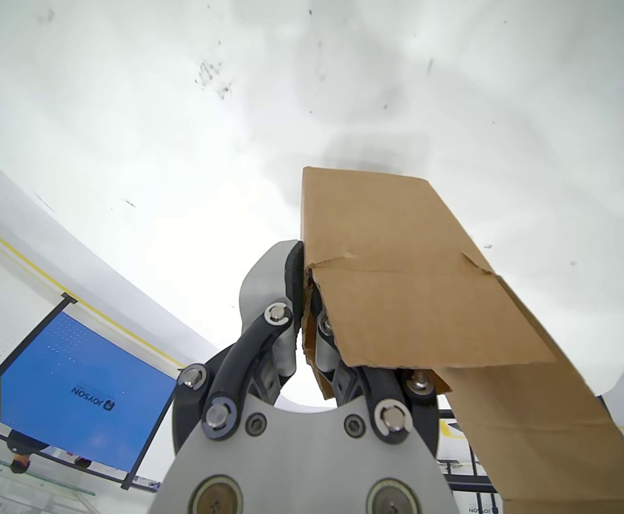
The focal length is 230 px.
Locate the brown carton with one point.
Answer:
(400, 273)

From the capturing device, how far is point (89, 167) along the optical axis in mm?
223

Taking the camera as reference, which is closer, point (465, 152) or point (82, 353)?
point (465, 152)

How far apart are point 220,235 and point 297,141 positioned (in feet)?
0.428

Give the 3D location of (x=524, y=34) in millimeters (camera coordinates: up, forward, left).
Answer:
(121, 104, -116)

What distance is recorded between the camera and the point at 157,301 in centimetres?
37.5

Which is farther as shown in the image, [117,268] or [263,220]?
[117,268]

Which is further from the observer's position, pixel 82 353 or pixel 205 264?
pixel 82 353

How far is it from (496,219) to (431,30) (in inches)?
5.34

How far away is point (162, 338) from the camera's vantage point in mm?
2132

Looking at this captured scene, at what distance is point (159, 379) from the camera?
2457 mm

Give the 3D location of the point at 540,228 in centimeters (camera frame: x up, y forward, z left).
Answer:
(2.8, 17.0, -18.4)

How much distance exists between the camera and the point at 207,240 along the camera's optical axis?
259 mm

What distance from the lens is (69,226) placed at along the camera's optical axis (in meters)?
0.294

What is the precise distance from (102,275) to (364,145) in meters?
2.076

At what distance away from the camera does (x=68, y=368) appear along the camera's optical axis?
185.4cm

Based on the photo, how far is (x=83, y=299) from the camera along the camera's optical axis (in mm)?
1960

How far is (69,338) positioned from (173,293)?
2.497 meters
